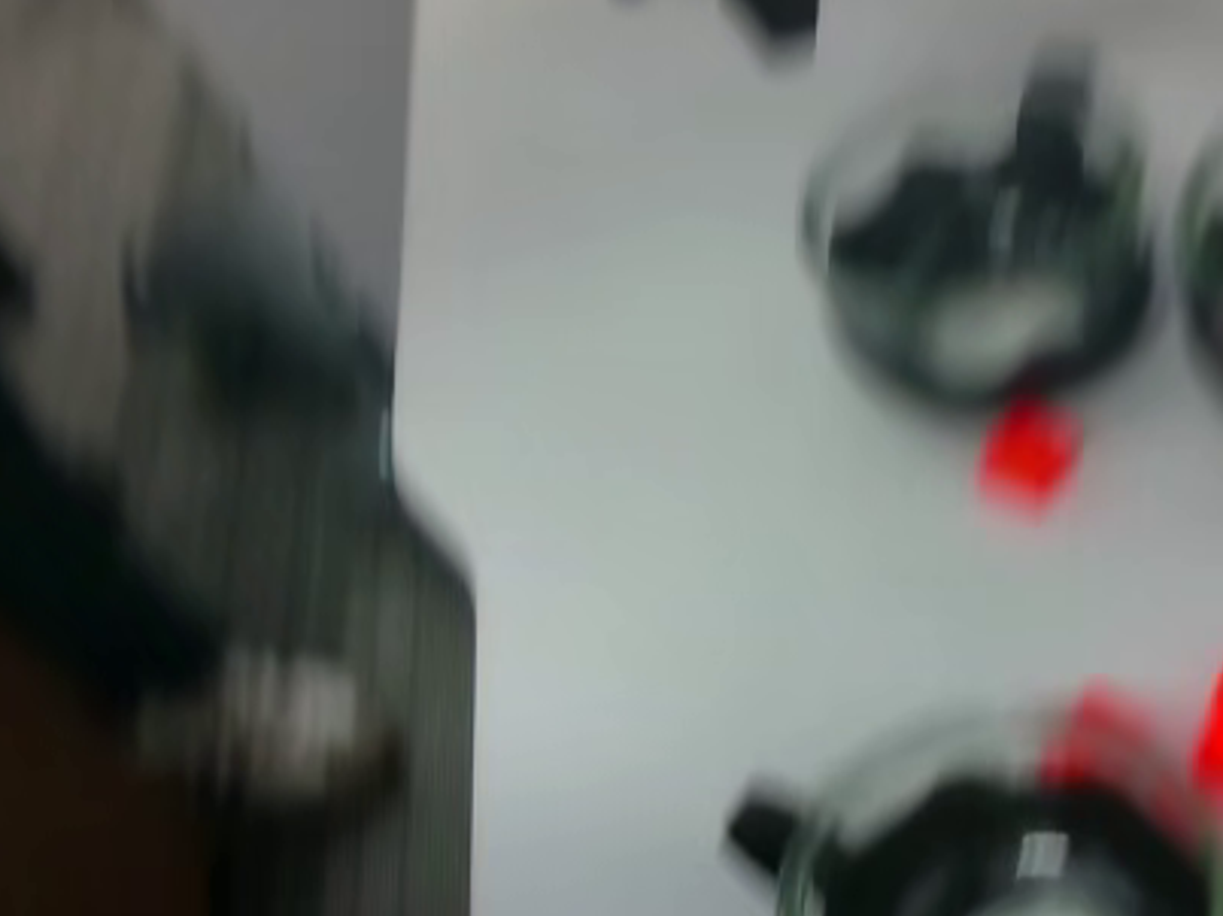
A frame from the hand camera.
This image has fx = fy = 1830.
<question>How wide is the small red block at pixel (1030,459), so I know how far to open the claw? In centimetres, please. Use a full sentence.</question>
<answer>To fit around the small red block at pixel (1030,459), the fingers should spread 2.1 centimetres.</answer>
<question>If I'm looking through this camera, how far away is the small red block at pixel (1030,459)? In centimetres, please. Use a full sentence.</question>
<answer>The distance between the lens and the small red block at pixel (1030,459) is 41.6 centimetres.</answer>
